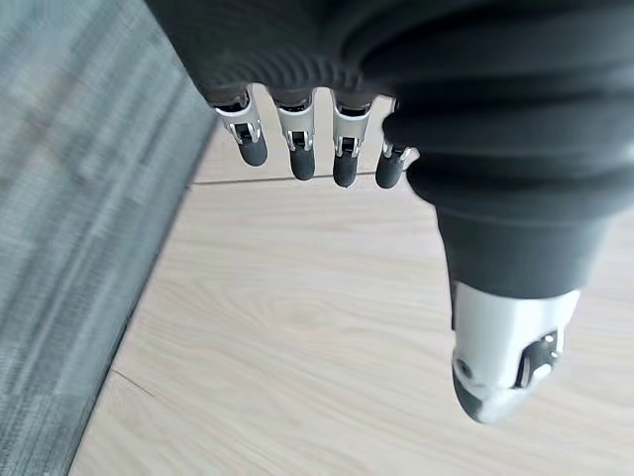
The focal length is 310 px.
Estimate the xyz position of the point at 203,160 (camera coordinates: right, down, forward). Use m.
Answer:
(-0.274, -0.218, 0.699)

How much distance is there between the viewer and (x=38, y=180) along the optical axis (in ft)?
1.700

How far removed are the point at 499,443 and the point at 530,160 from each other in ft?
1.034

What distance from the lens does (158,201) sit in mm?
692

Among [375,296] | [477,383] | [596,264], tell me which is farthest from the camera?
[375,296]

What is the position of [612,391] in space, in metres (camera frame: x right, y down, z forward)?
(0.238, 0.111, 0.253)

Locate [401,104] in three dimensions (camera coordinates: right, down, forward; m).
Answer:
(0.015, -0.030, 0.061)

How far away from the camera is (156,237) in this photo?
0.696 m

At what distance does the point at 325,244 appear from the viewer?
448 millimetres

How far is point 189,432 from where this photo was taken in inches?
17.79

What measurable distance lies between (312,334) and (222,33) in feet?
1.217

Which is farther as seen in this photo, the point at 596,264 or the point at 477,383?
the point at 596,264

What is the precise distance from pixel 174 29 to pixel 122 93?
27.47 inches

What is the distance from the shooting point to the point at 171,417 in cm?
47.9

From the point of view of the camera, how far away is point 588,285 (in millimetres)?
285

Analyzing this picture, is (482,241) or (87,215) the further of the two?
(87,215)

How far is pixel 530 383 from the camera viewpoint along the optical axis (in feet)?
0.269

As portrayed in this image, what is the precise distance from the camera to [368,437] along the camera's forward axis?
32.9cm

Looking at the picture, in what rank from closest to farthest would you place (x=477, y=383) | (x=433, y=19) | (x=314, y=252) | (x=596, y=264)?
(x=433, y=19) → (x=477, y=383) → (x=596, y=264) → (x=314, y=252)

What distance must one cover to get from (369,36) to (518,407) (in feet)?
1.077

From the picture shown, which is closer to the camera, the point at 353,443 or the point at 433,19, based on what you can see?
the point at 433,19

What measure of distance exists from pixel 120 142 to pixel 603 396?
807 mm

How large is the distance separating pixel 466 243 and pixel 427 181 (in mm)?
15
